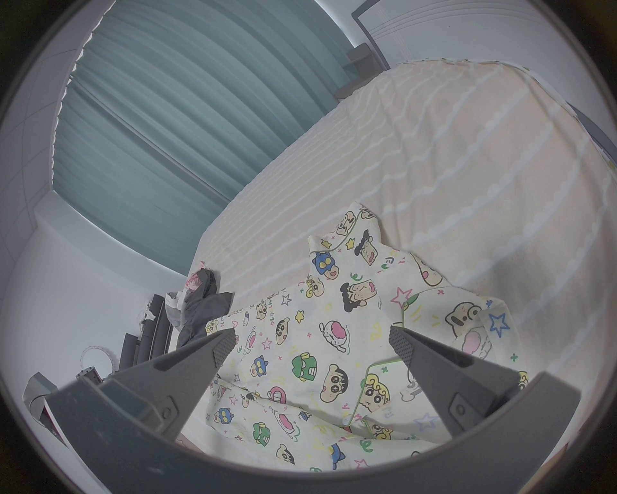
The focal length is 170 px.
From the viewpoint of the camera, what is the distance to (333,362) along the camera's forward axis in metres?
0.21

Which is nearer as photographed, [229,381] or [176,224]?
[229,381]

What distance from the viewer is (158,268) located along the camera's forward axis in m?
1.90

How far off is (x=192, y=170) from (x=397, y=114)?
162.5 cm

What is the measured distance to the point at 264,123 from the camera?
3.656ft

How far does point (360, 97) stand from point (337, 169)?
38.6cm

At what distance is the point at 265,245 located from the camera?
0.50 m

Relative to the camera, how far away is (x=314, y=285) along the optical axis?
0.29 metres

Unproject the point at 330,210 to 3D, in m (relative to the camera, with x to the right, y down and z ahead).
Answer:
(0.052, -0.086, 0.382)

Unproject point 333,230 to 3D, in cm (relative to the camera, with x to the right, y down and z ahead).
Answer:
(5.3, -3.6, 34.3)

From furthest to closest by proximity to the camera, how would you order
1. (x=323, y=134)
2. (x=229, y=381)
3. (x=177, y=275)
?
(x=177, y=275)
(x=323, y=134)
(x=229, y=381)

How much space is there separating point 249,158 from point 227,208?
508 millimetres

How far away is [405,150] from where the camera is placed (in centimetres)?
29.9

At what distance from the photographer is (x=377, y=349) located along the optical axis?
0.18m

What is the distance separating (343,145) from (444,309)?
0.56 meters

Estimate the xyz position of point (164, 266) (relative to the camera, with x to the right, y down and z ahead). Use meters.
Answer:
(-2.143, 0.281, 1.993)

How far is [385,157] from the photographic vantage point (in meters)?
0.34

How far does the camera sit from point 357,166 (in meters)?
0.40

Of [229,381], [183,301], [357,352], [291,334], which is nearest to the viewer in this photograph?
[357,352]

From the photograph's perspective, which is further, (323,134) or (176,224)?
(176,224)

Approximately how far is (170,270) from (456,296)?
2942 millimetres

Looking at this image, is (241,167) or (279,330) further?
(241,167)

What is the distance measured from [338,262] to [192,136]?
1581mm
